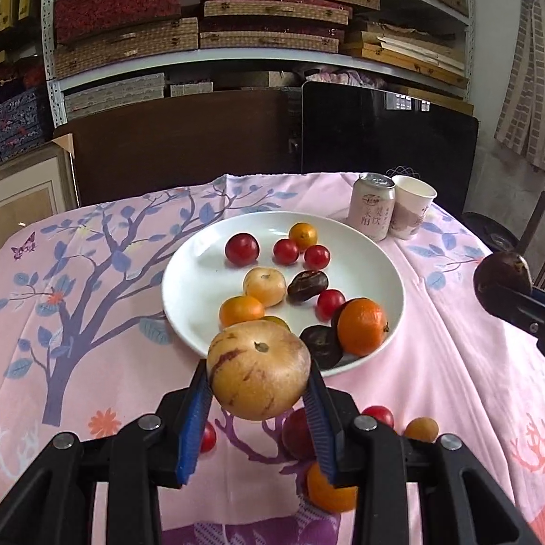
If the picture were rotated 90 degrees to the left, would the paper cup sit above or below the red tomato at 240,249?
Answer:
Above.
Suppose the red tomato at 240,249 is moved to where the paper cup now sits. Which way does it go in the image, left or right?
Answer:
Right.
